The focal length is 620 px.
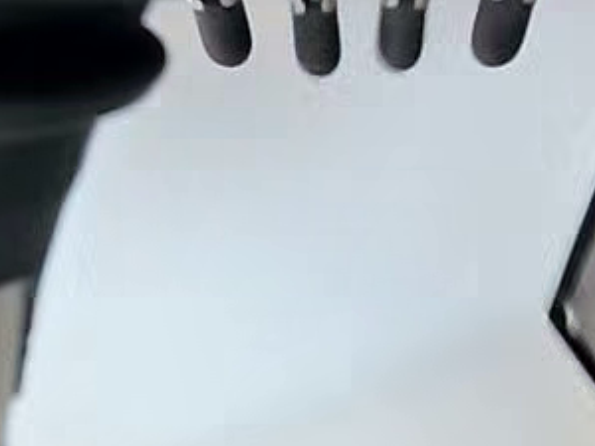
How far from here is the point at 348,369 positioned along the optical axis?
1.176 meters

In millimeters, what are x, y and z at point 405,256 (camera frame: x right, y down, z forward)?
(173, 53, 999)

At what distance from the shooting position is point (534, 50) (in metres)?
0.785

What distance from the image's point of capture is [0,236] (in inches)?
3.74

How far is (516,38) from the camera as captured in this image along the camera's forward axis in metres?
0.164

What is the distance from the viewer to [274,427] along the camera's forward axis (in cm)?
122.3

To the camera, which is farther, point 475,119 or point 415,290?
point 415,290

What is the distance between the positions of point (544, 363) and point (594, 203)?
1.177 ft

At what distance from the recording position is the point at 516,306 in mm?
1244

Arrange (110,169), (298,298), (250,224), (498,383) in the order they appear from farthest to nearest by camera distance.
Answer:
(498,383) > (298,298) > (250,224) > (110,169)

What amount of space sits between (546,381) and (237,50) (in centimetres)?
122.3

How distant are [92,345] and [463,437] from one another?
69.5 centimetres

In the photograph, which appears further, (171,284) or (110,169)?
(171,284)

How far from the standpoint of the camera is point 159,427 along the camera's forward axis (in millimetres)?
1085

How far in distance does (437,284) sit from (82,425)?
610mm

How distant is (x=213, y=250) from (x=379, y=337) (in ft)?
1.422

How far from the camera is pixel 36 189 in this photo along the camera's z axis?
0.094 metres

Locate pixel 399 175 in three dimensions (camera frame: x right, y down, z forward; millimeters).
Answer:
(142, -67, 861)

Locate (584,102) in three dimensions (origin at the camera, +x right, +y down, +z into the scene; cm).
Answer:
(41.9, -17.7, 89.0)

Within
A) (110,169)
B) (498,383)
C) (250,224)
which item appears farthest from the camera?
(498,383)

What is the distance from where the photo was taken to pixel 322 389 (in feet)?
3.923

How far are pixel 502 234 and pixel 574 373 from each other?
1.253 feet
